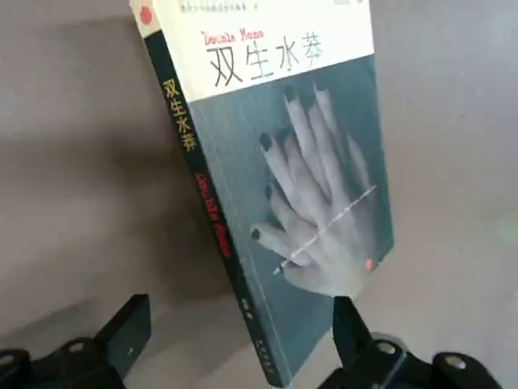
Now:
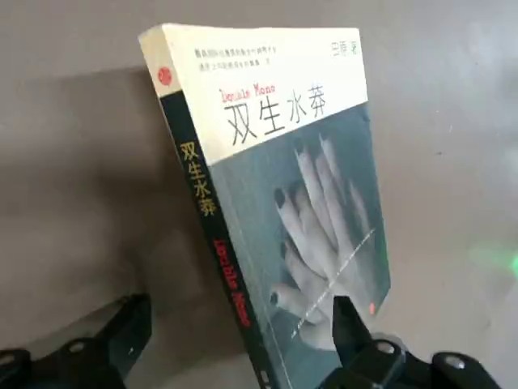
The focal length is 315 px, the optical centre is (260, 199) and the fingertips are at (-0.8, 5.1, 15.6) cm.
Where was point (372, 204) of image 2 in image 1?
[375, 161]
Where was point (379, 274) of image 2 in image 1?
[379, 230]
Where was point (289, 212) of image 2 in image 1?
[276, 157]
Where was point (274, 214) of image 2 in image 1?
[259, 158]
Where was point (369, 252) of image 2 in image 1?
[369, 208]
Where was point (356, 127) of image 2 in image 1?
[359, 81]
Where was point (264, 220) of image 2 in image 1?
[248, 161]
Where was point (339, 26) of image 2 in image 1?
out of view
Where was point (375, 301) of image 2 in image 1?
[373, 257]
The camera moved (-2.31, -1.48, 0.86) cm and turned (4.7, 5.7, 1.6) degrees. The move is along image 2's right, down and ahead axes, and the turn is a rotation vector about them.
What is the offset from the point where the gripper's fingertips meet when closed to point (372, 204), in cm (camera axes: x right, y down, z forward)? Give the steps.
Same point in image 1: (375, 161)
Lens distortion: small
Without the rotation = (375, 161) rotated by (-4.7, -5.7, -1.6) degrees = (339, 185)
Parallax in x = 339 − 372 = -33 px
Pixels from centre = 339 − 260 = 79 px
Depth = (focal length × move right − pixels from centre × move ahead) / parallax = (315 × (-2.31) − 79 × 0.86) / (-33) = (-727.65 − 67.94) / (-33) = -795.59 / (-33) = 24.1 cm
Right of the camera = (x − centre x) × depth / focal length = (372 − 260) × 24.1 / 315 = 8.6 cm
Down from the camera = (y − centre y) × depth / focal length = (204 − 199) × 24.1 / 315 = 0.4 cm
Offset = (right, down, depth) − fingertips = (8.6, 0.4, 24.1) − (-0.8, 5.1, 15.6) = (9.4, -4.7, 8.5) cm
Between the fingers? no
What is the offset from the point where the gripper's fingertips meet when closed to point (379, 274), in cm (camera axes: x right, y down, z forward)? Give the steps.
Same point in image 1: (379, 230)
Lens distortion: small
Without the rotation = (379, 230) rotated by (-4.7, -5.7, -1.6) degrees = (347, 252)
Parallax in x = 347 − 379 = -32 px
Pixels from centre = 347 − 260 = 87 px
Depth = (focal length × move right − pixels from centre × move ahead) / parallax = (315 × (-2.31) − 87 × 0.86) / (-32) = (-727.65 − 74.82) / (-32) = -802.47 / (-32) = 25.1 cm
Right of the camera = (x − centre x) × depth / focal length = (379 − 260) × 25.1 / 315 = 9.5 cm
Down from the camera = (y − centre y) × depth / focal length = (274 − 199) × 25.1 / 315 = 6.0 cm
Offset = (right, down, depth) − fingertips = (9.5, 6.0, 25.1) − (-0.8, 5.1, 15.6) = (10.3, 0.9, 9.5) cm
Between the fingers? no
